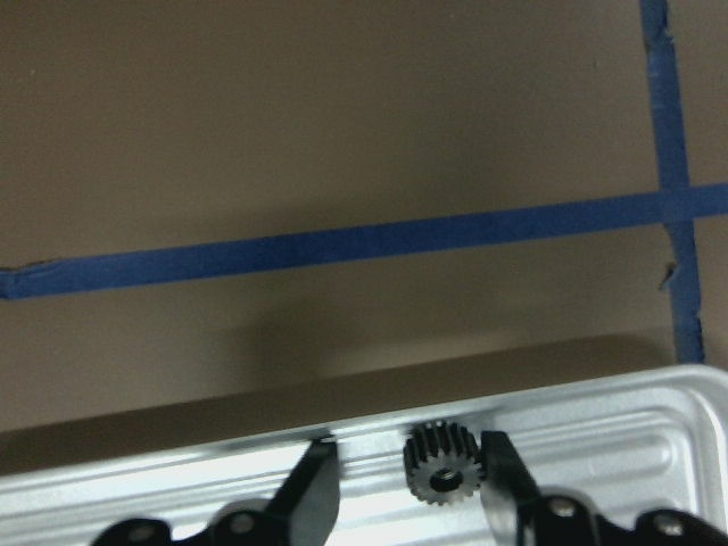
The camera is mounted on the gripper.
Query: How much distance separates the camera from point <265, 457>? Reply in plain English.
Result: Somewhere near 15.8 centimetres.
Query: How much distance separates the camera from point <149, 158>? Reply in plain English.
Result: Somewhere near 15.7 centimetres.
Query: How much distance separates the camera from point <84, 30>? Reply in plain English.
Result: Somewhere near 15.5 centimetres.
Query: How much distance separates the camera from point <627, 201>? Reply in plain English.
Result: Somewhere near 16.7 centimetres.
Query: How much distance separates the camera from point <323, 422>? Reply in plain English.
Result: Somewhere near 16.1 centimetres.
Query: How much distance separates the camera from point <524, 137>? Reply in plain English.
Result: Somewhere near 16.4 centimetres.
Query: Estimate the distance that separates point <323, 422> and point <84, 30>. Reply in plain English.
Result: 13.7 centimetres or so.
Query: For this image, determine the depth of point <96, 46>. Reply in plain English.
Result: Maybe 15.6 centimetres.
